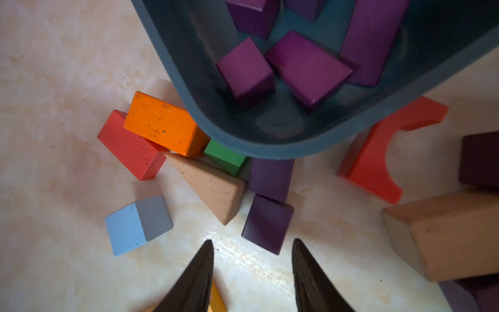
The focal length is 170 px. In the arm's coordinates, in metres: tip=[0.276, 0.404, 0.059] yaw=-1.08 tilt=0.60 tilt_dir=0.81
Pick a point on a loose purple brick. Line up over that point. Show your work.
Loose purple brick: pixel (267, 224)
Where the gripper would land: (260, 232)
Gap right in the picture: about 0.005 m
Gap up in the picture: about 0.005 m
Picture right, in the arm's axes = (cos(yaw), sin(yaw)) = (cos(-1.08), sin(-1.08)) = (0.471, -0.882)
Picture up, in the arm's axes = (-sin(yaw), cos(yaw)) = (0.882, 0.471)
Move = gap right * picture right + gap up * picture up = 0.005 * (0.471, -0.882) + 0.005 * (0.882, 0.471) = (0.007, -0.002) m
Goal = tip + move = (0.276, 0.404) + (0.007, -0.002) = (0.283, 0.402) m
Length of the move = sqrt(0.007^2 + (-0.002)^2) = 0.007 m
Lined up before moving (within 0.02 m)? 0.007 < 0.02, so yes
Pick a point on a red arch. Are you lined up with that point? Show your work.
Red arch: pixel (378, 151)
Where the gripper would land: (260, 232)
Gap right in the picture: about 0.070 m
Gap up in the picture: about 0.051 m
Picture right, in the arm's axes = (cos(yaw), sin(yaw)) = (cos(-1.08), sin(-1.08)) = (0.471, -0.882)
Picture up, in the arm's axes = (-sin(yaw), cos(yaw)) = (0.882, 0.471)
Move = gap right * picture right + gap up * picture up = 0.070 * (0.471, -0.882) + 0.051 * (0.882, 0.471) = (0.078, -0.038) m
Goal = tip + move = (0.276, 0.404) + (0.078, -0.038) = (0.354, 0.366) m
Length of the move = sqrt(0.078^2 + (-0.038)^2) = 0.087 m
Lined up (within 0.02 m)? 0.087 >= 0.02, so no
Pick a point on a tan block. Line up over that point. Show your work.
Tan block: pixel (445, 232)
Where the gripper would land: (260, 232)
Gap right in the picture: about 0.099 m
Gap up in the picture: about 0.012 m
Picture right, in the arm's axes = (cos(yaw), sin(yaw)) = (cos(-1.08), sin(-1.08)) = (0.471, -0.882)
Picture up, in the arm's axes = (-sin(yaw), cos(yaw)) = (0.882, 0.471)
Move = gap right * picture right + gap up * picture up = 0.099 * (0.471, -0.882) + 0.012 * (0.882, 0.471) = (0.057, -0.082) m
Goal = tip + move = (0.276, 0.404) + (0.057, -0.082) = (0.333, 0.322) m
Length of the move = sqrt(0.057^2 + (-0.082)^2) = 0.100 m
Lined up before moving (within 0.02 m)? 0.100 >= 0.02, so no
